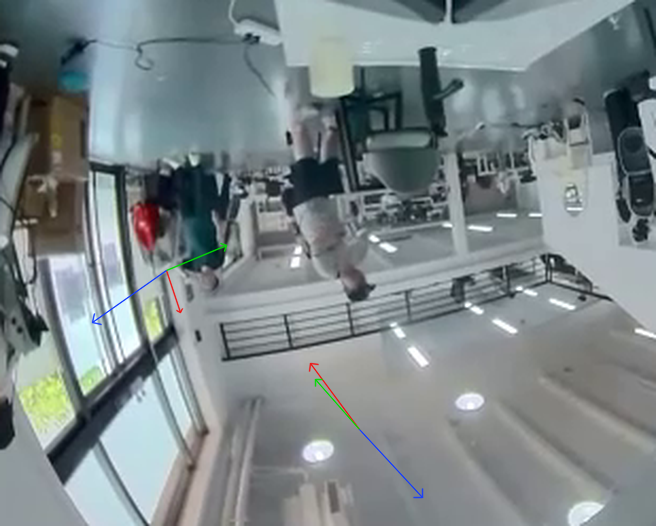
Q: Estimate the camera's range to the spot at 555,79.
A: 1.8 m
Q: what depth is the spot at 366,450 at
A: 6.6 m
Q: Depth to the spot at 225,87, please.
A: 1.9 m
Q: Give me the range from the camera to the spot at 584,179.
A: 3.5 m
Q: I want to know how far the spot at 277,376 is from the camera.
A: 7.2 m
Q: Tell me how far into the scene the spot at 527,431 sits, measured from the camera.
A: 5.7 m
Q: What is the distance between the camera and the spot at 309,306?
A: 6.7 m
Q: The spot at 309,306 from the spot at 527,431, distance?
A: 5.1 m
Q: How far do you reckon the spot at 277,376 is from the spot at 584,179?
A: 6.9 m
